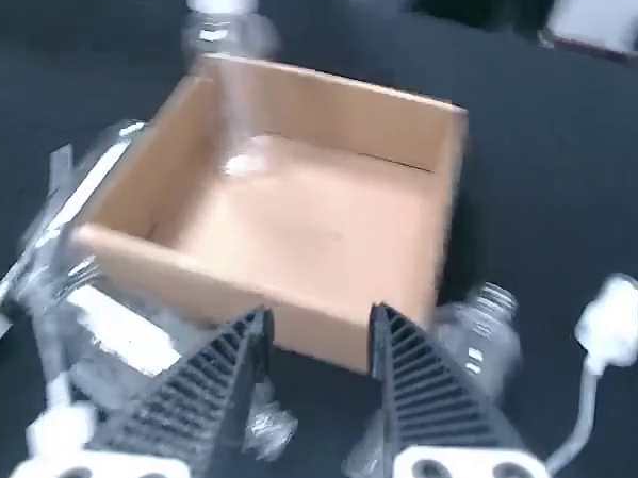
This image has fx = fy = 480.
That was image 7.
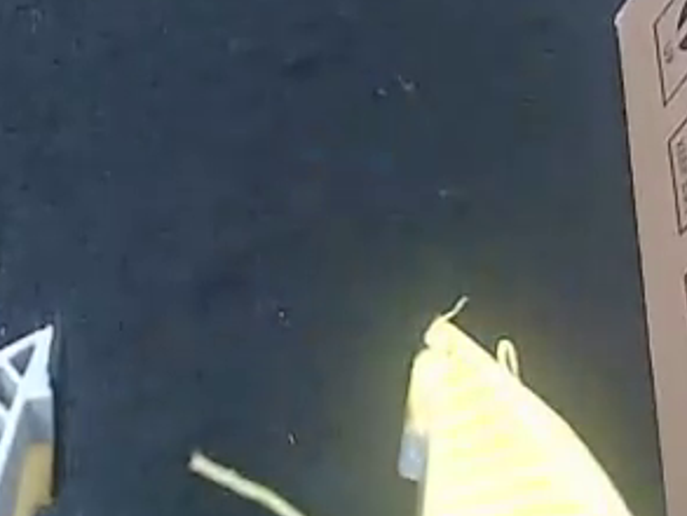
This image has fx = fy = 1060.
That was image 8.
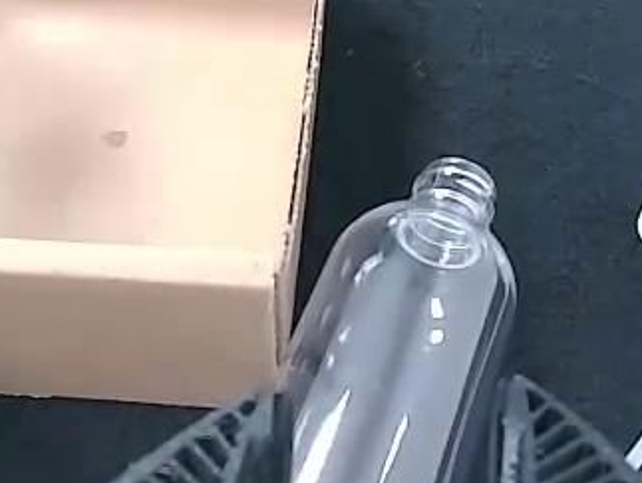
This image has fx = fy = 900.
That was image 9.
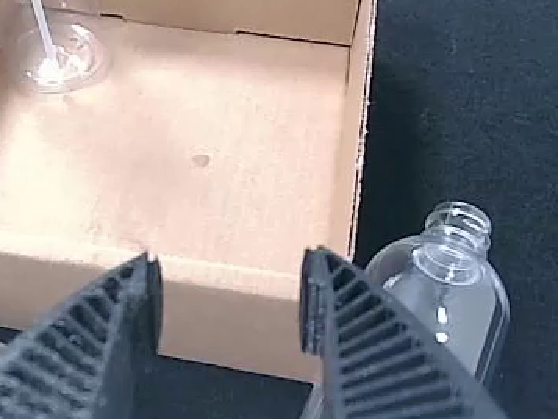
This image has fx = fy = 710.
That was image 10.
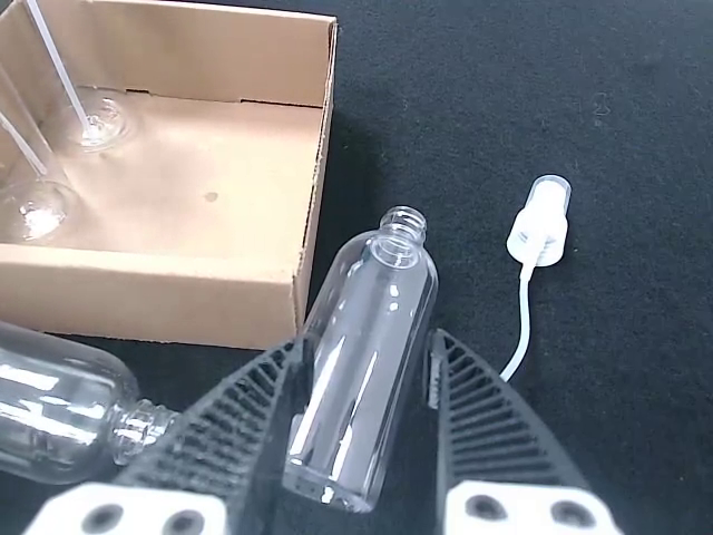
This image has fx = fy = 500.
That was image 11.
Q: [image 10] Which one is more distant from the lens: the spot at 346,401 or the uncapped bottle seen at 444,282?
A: The uncapped bottle seen at 444,282
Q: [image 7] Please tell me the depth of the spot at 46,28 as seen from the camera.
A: 36.4 cm
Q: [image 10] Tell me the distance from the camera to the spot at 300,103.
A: 27.3 cm
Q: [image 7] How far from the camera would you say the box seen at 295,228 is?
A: 27.7 cm
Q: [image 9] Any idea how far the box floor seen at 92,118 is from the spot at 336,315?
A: 10.7 cm
